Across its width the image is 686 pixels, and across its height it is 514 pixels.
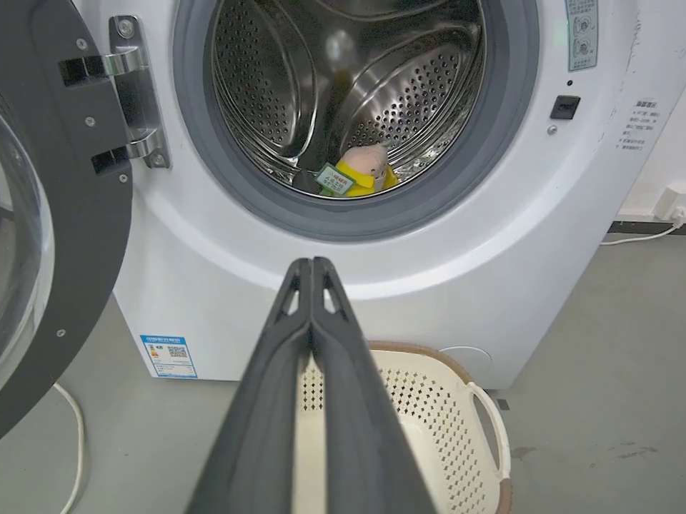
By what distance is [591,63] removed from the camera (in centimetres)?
31.8

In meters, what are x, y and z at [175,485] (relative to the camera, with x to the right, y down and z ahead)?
(-0.239, 0.327, 0.480)

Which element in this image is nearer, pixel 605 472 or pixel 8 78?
pixel 8 78

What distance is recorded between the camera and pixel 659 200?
1011 mm

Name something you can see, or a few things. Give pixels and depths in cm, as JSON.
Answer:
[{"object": "doll", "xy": [362, 170], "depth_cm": 50.8}, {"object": "basket", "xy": [438, 399], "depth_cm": 52.9}]

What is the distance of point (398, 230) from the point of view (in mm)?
424

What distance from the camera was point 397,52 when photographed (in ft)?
2.06

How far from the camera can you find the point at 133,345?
0.65 meters

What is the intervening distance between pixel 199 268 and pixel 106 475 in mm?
350

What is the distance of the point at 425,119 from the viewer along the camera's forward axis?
683mm

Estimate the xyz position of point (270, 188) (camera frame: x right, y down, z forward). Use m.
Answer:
(-0.093, -0.086, 0.434)

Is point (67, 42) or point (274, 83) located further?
point (274, 83)

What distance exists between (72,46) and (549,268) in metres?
0.52

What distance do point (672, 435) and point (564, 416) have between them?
17.8 cm

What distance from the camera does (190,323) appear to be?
19.27 inches

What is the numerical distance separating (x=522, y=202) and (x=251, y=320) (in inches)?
14.68

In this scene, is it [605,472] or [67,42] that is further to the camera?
[605,472]

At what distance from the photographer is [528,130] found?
0.36m
